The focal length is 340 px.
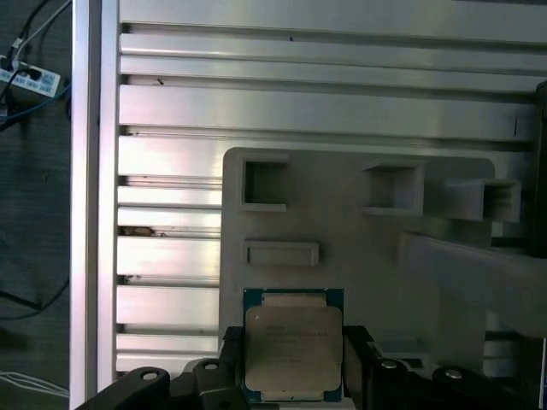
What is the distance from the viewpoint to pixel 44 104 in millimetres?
1031

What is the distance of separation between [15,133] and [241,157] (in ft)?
3.743

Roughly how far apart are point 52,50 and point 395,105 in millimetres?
1159

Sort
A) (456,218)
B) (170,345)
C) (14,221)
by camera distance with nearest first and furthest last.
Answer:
(456,218) < (170,345) < (14,221)

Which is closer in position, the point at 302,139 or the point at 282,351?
the point at 282,351

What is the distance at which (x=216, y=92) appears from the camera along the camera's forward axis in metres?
0.265

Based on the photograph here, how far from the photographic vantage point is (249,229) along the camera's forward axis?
0.263 m

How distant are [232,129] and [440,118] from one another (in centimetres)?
16.7

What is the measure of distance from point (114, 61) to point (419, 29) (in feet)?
0.792

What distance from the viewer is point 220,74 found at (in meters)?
0.265

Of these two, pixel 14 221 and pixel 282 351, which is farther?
pixel 14 221

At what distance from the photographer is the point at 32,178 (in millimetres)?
1051

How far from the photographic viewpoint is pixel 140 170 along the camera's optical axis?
26.6 cm

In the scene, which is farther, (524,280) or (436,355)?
(436,355)

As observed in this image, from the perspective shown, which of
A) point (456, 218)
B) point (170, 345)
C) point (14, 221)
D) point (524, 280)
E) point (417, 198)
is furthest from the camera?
point (14, 221)

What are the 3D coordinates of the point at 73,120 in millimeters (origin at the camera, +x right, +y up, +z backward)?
(-154, 70, -261)

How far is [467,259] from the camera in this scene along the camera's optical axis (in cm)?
17.4

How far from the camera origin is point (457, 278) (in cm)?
18.5

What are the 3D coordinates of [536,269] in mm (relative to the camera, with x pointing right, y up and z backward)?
(105, -24, -133)

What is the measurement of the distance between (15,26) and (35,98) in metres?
0.226

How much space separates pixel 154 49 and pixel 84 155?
99 mm

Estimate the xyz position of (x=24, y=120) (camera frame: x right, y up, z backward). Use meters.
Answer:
(-0.765, 0.278, -1.034)

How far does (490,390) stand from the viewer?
0.313ft
